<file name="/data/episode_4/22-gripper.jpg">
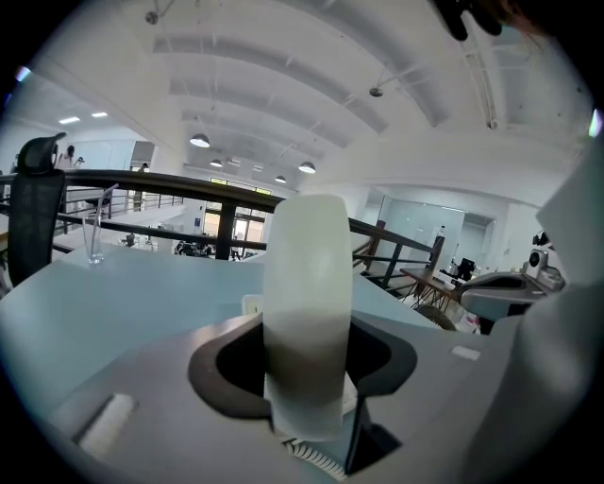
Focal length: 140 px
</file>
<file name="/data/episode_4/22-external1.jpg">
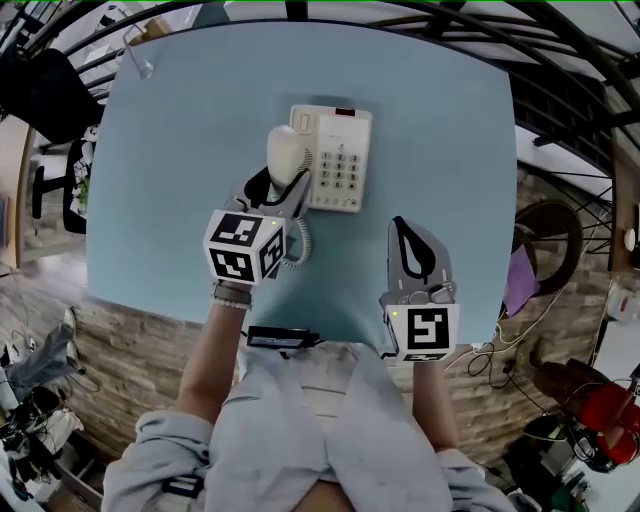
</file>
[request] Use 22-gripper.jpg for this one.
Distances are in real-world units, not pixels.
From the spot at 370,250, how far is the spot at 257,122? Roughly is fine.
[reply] roughly 536 cm
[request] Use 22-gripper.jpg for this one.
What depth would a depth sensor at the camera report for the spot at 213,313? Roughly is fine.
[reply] 25 cm or so.
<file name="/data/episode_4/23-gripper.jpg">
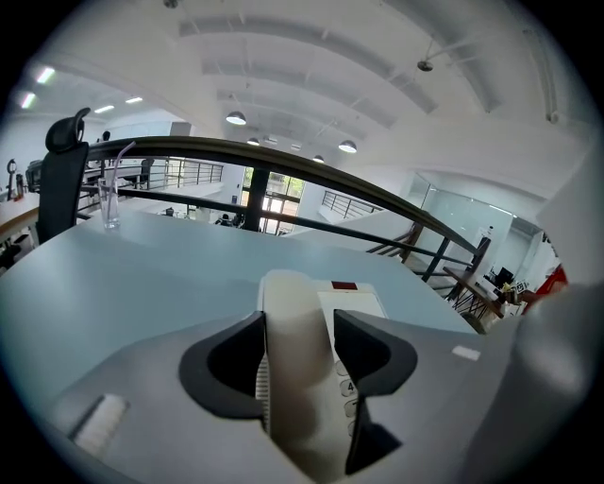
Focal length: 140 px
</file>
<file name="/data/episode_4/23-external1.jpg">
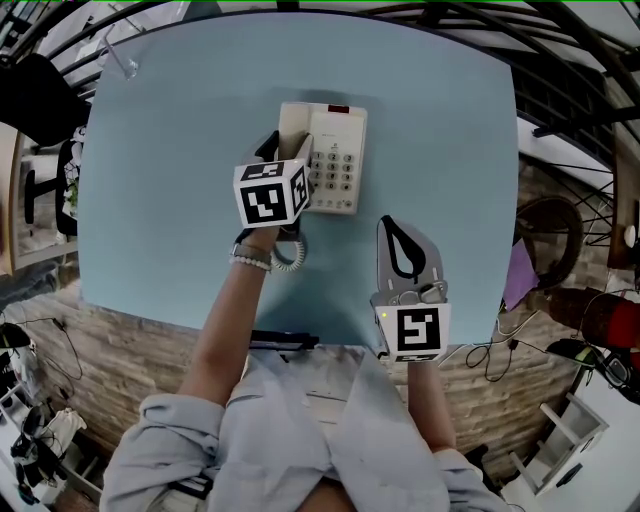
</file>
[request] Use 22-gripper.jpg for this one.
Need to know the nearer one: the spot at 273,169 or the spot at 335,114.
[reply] The spot at 335,114, I think.
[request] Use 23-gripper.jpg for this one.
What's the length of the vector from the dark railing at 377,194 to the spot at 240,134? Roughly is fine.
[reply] About 687 cm, straight-line.
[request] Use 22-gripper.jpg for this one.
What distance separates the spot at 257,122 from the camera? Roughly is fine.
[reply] Around 392 cm.
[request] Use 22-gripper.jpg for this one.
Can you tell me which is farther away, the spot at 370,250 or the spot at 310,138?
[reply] Looks like the spot at 310,138.
